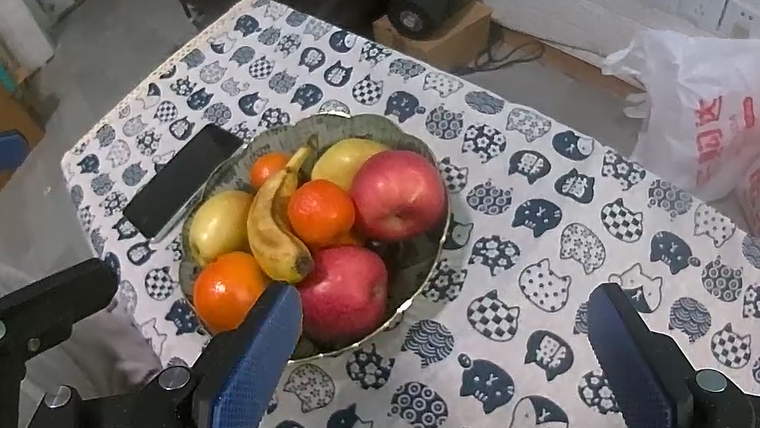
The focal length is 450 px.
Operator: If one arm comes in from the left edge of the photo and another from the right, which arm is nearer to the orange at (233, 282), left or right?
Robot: left
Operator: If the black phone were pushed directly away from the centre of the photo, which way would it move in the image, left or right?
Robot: left
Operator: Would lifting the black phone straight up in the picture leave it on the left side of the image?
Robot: yes
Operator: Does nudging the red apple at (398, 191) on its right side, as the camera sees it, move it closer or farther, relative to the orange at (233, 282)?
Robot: closer
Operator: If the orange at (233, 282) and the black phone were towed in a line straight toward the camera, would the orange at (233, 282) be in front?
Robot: yes
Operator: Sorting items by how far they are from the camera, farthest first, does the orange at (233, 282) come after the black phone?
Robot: yes
